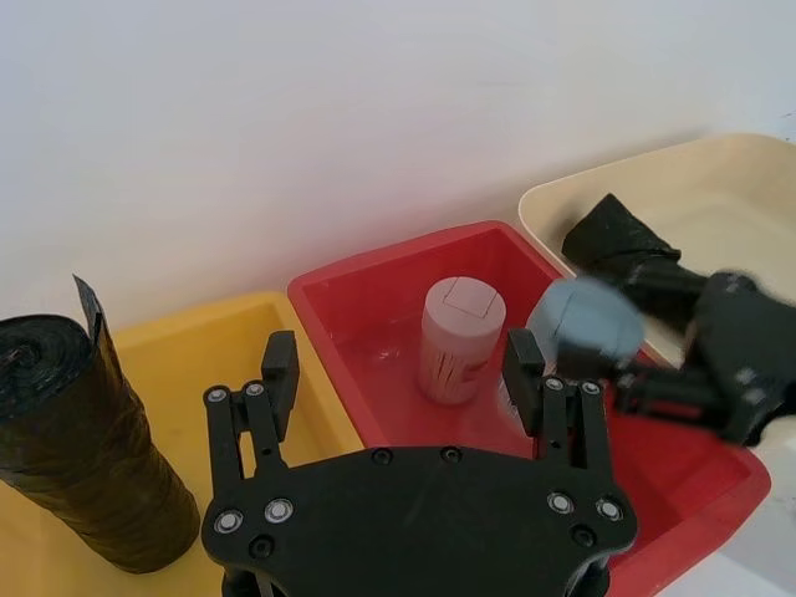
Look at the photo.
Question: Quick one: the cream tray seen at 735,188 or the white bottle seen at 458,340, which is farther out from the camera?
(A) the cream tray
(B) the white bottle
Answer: A

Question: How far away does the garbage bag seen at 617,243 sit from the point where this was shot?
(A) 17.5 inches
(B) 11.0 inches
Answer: A

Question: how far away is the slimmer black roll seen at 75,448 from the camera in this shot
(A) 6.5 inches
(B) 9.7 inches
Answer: A

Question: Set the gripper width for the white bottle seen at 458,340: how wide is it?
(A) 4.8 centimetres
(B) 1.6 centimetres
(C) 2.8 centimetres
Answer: A

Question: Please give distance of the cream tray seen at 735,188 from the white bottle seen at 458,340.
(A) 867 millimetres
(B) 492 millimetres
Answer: B

